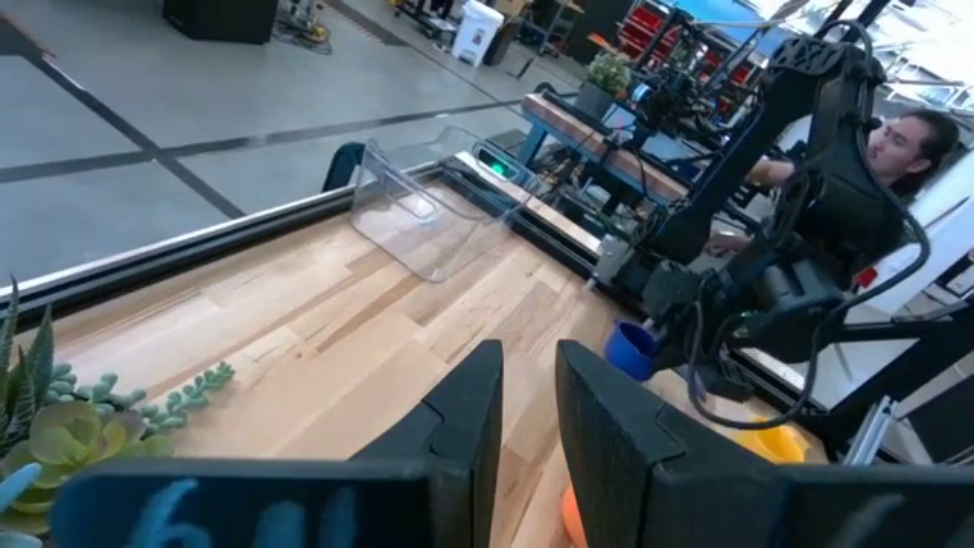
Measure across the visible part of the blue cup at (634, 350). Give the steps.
Real span: about 5.9 cm
Edges: (611, 335), (652, 362)
Span in the image = sqrt((652 - 611)^2 + (362 - 335)^2) = 49 px
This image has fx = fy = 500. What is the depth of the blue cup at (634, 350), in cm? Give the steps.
Depth = focal length * real span / span in the image = 500 * 5.9 / 49 = 60.2 cm
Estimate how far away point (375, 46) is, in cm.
452.8
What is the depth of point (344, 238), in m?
0.586
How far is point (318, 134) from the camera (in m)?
2.735
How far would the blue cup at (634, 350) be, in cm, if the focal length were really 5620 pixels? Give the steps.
Depth = focal length * real span / span in the image = 5620 * 5.9 / 49 = 676.7 cm
